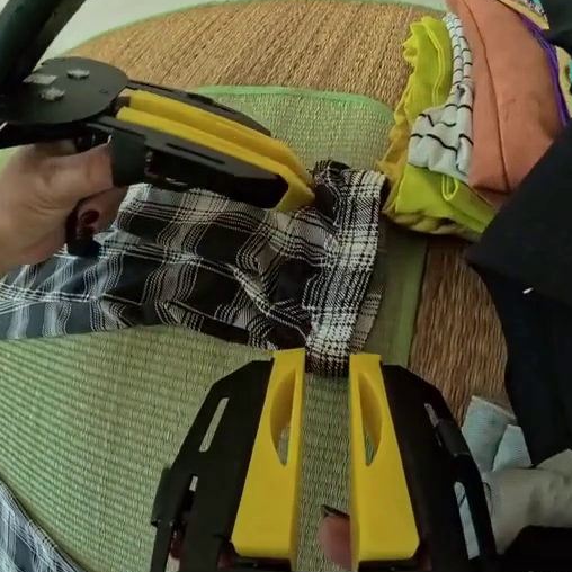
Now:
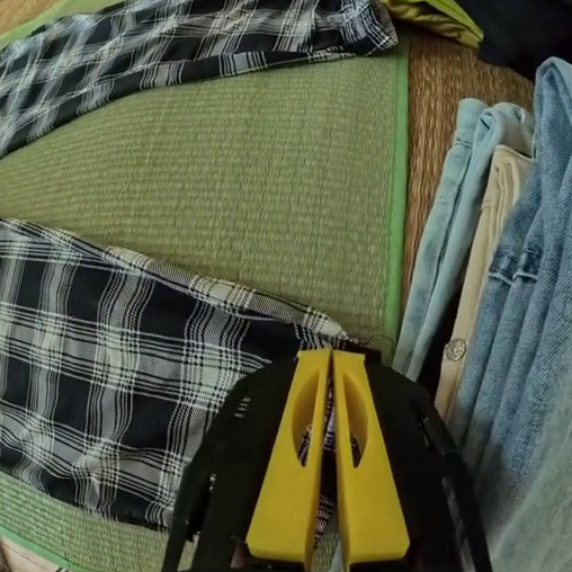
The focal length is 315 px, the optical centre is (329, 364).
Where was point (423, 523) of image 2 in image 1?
on the gripper
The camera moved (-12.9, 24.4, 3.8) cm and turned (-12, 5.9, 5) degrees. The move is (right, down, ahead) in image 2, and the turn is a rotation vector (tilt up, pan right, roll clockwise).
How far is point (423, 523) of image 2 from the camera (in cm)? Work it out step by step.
Same point in image 1: it moves with the camera, so can't triangulate
Depth by eye ≈ 6.3 cm
